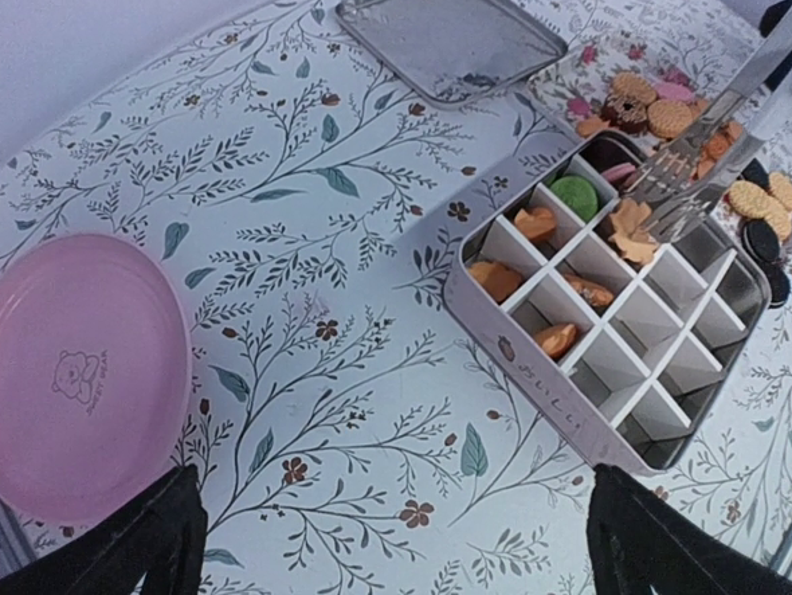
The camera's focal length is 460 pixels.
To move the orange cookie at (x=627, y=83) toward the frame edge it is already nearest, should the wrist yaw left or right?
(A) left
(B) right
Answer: A
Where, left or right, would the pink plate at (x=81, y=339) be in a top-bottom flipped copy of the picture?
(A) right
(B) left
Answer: B
